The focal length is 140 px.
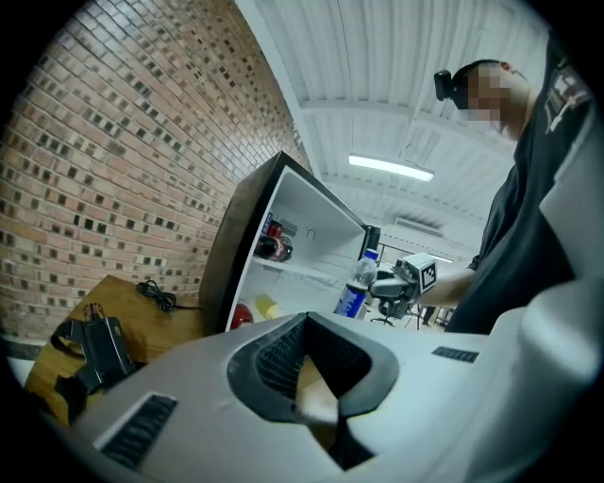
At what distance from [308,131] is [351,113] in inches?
27.87

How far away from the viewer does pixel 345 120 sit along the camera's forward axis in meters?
1.561

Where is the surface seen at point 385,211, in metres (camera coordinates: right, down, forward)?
(2.238, -0.783, 3.537)

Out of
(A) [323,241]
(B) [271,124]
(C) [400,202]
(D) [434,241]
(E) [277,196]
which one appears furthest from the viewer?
(D) [434,241]

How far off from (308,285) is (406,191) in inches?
126.64

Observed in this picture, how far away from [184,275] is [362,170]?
3089 mm

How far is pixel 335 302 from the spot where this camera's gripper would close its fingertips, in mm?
440

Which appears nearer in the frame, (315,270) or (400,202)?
(315,270)

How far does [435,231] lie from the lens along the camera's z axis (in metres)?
3.039

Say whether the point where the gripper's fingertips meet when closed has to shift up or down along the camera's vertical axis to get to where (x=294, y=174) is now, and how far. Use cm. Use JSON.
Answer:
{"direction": "up", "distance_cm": 19.4}

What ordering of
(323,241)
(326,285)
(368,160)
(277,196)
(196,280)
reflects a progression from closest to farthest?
(277,196)
(326,285)
(323,241)
(196,280)
(368,160)

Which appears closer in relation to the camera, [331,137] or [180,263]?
[180,263]

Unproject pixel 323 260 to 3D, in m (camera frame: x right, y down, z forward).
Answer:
(0.083, 0.086, 0.590)

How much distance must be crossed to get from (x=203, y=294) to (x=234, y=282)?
0.866 ft

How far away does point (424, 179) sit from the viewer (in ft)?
5.014

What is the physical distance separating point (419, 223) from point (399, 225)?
585mm

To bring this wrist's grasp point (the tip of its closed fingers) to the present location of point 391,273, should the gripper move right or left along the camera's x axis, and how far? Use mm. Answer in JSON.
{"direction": "right", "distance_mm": 208}

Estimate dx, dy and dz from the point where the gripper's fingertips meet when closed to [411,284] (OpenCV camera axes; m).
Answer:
(0.220, 0.040, 0.143)

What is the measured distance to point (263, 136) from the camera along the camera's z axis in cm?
112.5

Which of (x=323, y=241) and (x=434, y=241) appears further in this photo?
(x=434, y=241)

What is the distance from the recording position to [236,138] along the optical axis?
90.3cm

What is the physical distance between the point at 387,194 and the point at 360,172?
77.8cm

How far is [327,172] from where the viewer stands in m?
2.951

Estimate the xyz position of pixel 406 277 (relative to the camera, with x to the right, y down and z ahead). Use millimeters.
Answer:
(226, 82, 268)

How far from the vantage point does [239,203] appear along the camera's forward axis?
36.5 cm

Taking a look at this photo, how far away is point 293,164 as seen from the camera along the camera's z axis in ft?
0.930

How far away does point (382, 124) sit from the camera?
1.390 meters
